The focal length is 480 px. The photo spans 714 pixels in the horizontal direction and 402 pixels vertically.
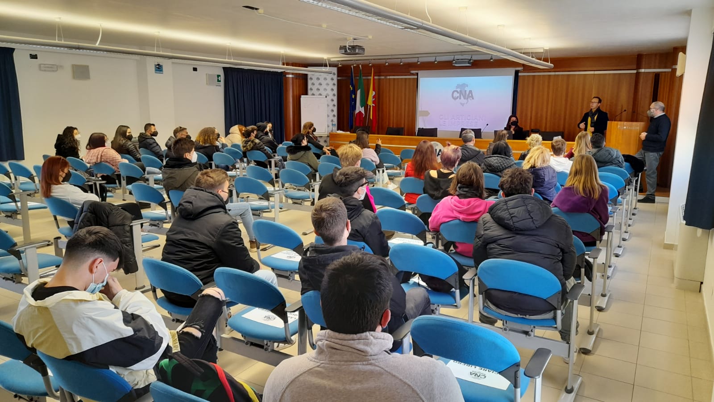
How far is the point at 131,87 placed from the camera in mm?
12195

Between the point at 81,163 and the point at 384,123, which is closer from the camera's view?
the point at 81,163

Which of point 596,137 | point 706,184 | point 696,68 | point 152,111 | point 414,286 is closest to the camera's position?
point 414,286

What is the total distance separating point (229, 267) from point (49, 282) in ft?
4.06

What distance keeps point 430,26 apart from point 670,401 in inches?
180

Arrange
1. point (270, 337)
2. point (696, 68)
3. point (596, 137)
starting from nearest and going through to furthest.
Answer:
point (270, 337) → point (696, 68) → point (596, 137)

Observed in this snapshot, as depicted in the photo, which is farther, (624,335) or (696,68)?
(696,68)

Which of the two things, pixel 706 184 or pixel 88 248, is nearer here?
pixel 88 248

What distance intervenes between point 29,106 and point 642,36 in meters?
12.3

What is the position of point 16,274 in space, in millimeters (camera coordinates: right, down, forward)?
(-2611, 567, 3711)

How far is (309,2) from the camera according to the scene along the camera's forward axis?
183 inches

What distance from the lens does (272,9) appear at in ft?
21.9

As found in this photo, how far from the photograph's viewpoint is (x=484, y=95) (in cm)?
1425

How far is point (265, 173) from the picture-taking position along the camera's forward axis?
23.4 feet

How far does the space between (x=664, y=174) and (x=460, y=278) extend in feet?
29.6

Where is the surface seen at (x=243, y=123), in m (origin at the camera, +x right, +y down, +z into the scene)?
(-3.53, -2.40, 15.10)

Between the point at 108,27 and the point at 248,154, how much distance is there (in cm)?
333

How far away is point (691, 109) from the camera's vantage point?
5.71 meters

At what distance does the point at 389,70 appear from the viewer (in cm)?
1611

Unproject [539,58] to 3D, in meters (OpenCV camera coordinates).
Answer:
(4.93, -3.84, 13.05)

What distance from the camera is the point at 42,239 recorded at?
20.4ft

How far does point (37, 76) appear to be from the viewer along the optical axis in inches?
406

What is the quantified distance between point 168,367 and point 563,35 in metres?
9.41
